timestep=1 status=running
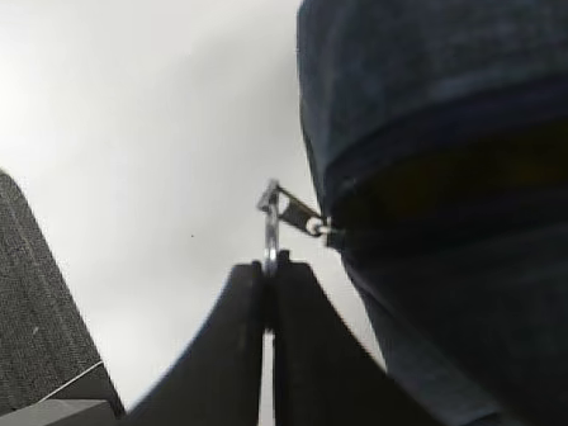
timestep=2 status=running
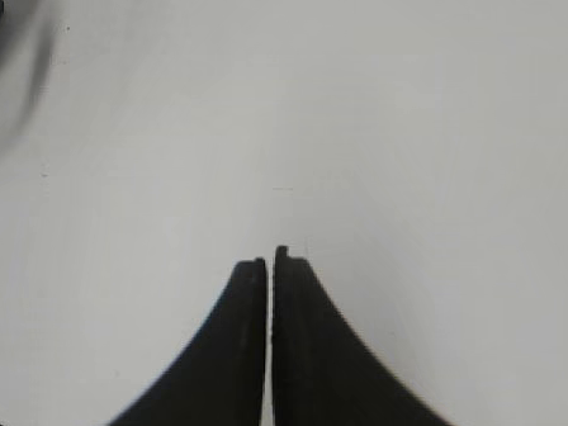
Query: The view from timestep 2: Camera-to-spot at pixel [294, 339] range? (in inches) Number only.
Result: 3.6
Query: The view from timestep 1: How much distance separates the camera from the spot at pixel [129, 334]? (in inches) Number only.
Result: 10.7
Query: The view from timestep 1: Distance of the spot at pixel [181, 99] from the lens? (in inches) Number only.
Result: 12.4
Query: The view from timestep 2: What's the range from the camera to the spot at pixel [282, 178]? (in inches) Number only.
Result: 15.5
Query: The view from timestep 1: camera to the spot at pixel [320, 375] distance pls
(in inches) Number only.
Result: 3.2
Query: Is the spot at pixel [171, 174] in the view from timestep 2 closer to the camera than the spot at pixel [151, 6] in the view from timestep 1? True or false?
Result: false
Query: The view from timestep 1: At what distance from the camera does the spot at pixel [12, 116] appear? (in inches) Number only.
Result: 12.9
